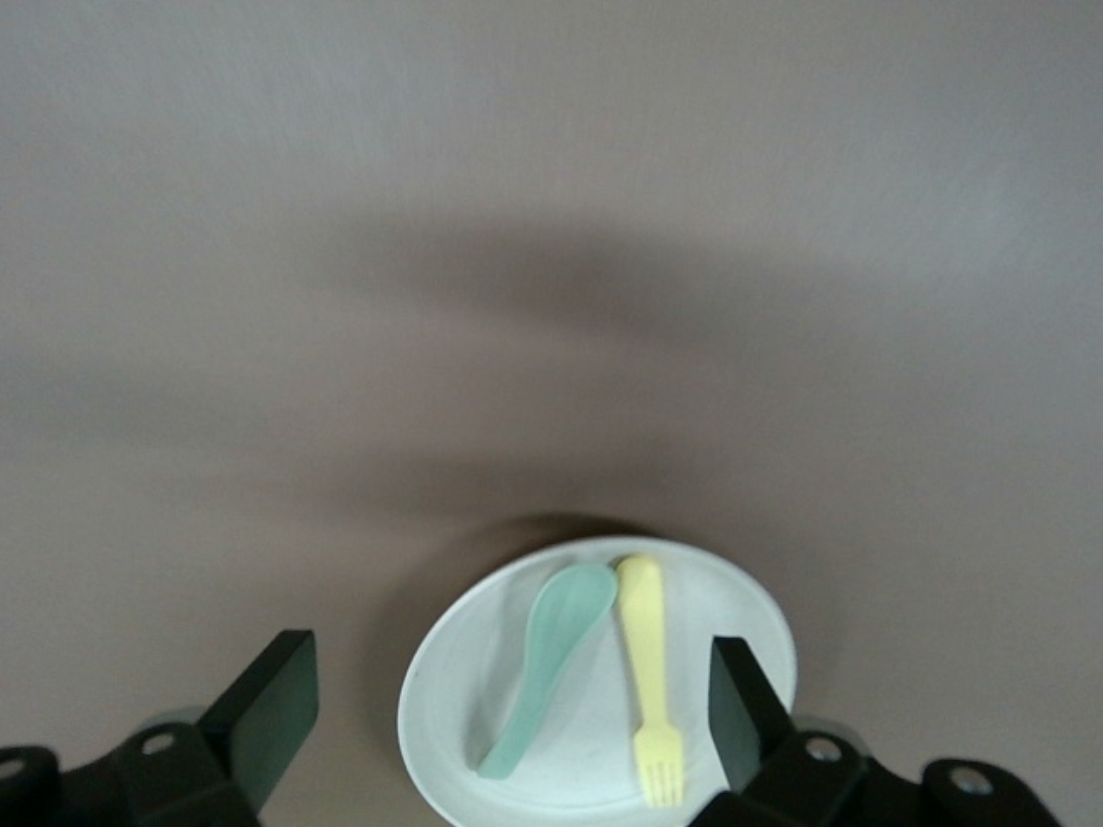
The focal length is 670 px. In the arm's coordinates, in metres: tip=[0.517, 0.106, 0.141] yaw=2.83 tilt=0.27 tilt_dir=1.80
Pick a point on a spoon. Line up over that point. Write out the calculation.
Spoon: pixel (576, 598)
Spot straight below the gripper: (488, 460)
Offset right in the picture: about 0.037 m
Offset up in the picture: about -0.067 m
Picture right, in the arm's axes = (cos(yaw), sin(yaw)) = (cos(2.83), sin(2.83)) = (-0.952, 0.307)
Picture up, in the arm's axes = (-sin(yaw), cos(yaw)) = (-0.307, -0.952)
Move = offset right * picture right + offset up * picture up = 0.037 * (-0.952, 0.307) + (-0.067) * (-0.307, -0.952) = (-0.015, 0.075) m
Target = tip + move = (0.517, 0.106) + (-0.015, 0.075) = (0.502, 0.181) m
Distance to move = sqrt((-0.015)^2 + 0.075^2) = 0.076 m
Lined up to begin with (within 0.02 m)? 0.076 >= 0.02, so no
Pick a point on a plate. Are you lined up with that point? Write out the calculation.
Plate: pixel (576, 774)
Spot straight below the gripper: (488, 460)
Offset right in the picture: about 0.039 m
Offset up in the picture: about -0.193 m
Picture right, in the arm's axes = (cos(yaw), sin(yaw)) = (cos(2.83), sin(2.83)) = (-0.952, 0.307)
Picture up, in the arm's axes = (-sin(yaw), cos(yaw)) = (-0.307, -0.952)
Move = offset right * picture right + offset up * picture up = 0.039 * (-0.952, 0.307) + (-0.193) * (-0.307, -0.952) = (0.022, 0.196) m
Target = tip + move = (0.517, 0.106) + (0.022, 0.196) = (0.539, 0.302) m
Distance to move = sqrt(0.022^2 + 0.196^2) = 0.197 m
Lined up (within 0.02 m)? 0.197 >= 0.02, so no
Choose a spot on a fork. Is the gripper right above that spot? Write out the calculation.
Fork: pixel (660, 765)
Spot straight below the gripper: (488, 460)
Offset right in the picture: about 0.086 m
Offset up in the picture: about -0.189 m
Picture right, in the arm's axes = (cos(yaw), sin(yaw)) = (cos(2.83), sin(2.83)) = (-0.952, 0.307)
Picture up, in the arm's axes = (-sin(yaw), cos(yaw)) = (-0.307, -0.952)
Move = offset right * picture right + offset up * picture up = 0.086 * (-0.952, 0.307) + (-0.189) * (-0.307, -0.952) = (-0.024, 0.206) m
Target = tip + move = (0.517, 0.106) + (-0.024, 0.206) = (0.493, 0.312) m
Distance to move = sqrt((-0.024)^2 + 0.206^2) = 0.207 m
Lined up (within 0.02 m)? 0.207 >= 0.02, so no
